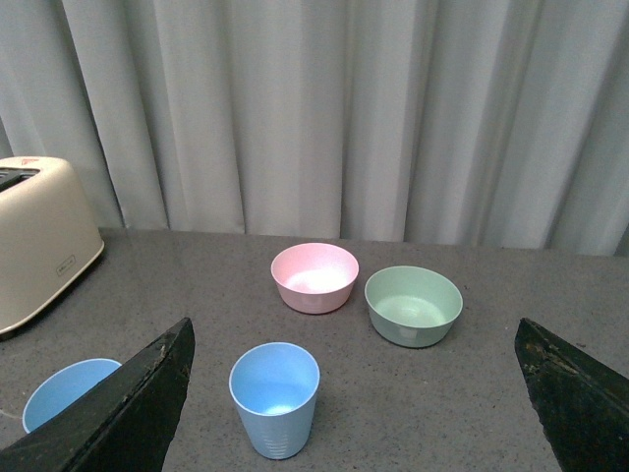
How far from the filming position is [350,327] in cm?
49.5

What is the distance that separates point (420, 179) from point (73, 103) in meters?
0.558

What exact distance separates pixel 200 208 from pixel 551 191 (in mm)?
580

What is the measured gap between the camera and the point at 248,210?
692 millimetres

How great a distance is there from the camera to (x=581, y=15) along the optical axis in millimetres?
511

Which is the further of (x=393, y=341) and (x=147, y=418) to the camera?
(x=393, y=341)

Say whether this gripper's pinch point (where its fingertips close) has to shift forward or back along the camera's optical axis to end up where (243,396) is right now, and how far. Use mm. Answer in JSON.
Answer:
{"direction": "forward", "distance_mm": 248}

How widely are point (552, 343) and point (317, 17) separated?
1.735ft

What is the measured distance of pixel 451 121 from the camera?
602mm

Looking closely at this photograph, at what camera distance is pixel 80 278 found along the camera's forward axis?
0.587 metres

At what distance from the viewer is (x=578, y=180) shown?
2.092ft

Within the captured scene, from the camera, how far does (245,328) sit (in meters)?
0.495

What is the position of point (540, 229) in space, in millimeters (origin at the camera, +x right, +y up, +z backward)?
(381, 19, -660)

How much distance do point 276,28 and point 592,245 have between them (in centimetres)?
62.1

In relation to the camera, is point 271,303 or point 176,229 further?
point 176,229

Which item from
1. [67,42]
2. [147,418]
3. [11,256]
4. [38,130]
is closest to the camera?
[147,418]

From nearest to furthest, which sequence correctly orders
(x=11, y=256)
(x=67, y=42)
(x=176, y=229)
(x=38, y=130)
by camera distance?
(x=11, y=256), (x=67, y=42), (x=38, y=130), (x=176, y=229)

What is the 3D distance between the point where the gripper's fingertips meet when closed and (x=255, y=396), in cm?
30.3

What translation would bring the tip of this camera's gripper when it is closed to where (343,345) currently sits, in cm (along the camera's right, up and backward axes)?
(2.6, -10.3, -36.9)

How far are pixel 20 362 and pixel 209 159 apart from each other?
363mm

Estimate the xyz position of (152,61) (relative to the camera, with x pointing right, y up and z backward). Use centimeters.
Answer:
(-23.7, 26.1, -56.6)

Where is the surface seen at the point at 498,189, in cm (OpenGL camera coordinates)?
(31.6, 8.9, -67.0)

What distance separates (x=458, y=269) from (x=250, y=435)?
410mm

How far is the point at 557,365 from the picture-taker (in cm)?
8.3

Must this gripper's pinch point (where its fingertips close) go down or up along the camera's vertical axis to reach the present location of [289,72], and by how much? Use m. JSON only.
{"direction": "up", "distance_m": 0.258}

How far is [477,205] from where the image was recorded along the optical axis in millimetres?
673
